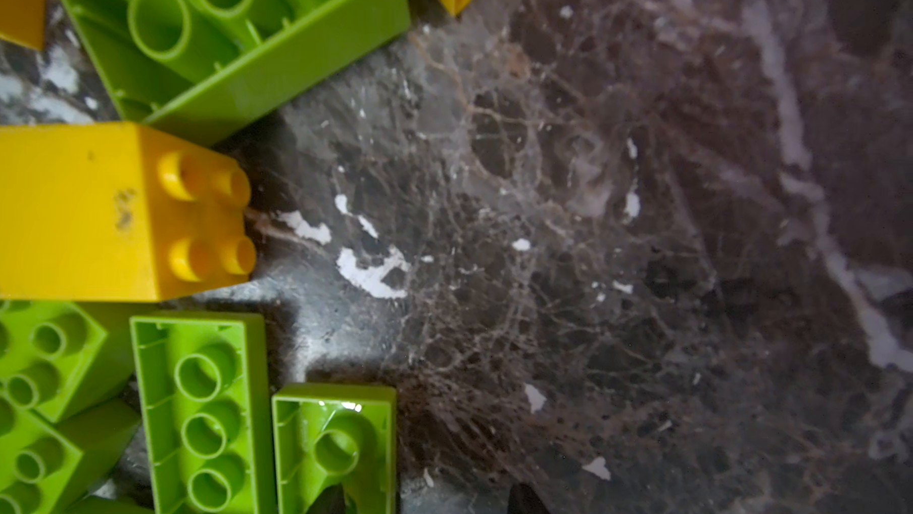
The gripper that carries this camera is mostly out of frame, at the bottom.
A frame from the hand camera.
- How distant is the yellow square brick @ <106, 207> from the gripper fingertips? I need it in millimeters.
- 97 millimetres
